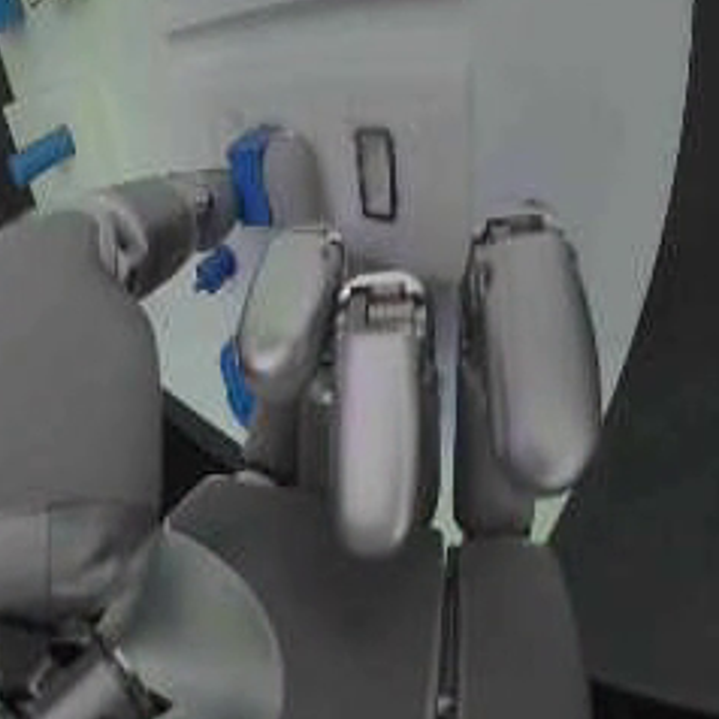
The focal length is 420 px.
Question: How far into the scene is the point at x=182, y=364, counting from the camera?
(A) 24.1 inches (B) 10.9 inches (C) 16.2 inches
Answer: B

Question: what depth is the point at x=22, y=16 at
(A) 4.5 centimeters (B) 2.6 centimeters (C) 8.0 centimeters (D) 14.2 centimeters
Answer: D

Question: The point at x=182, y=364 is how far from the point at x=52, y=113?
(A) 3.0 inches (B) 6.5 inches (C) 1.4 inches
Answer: B

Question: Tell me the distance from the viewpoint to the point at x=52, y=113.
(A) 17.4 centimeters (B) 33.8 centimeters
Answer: A

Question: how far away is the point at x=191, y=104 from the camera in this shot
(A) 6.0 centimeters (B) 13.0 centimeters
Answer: B

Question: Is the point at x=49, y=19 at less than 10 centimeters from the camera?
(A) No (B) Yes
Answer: A

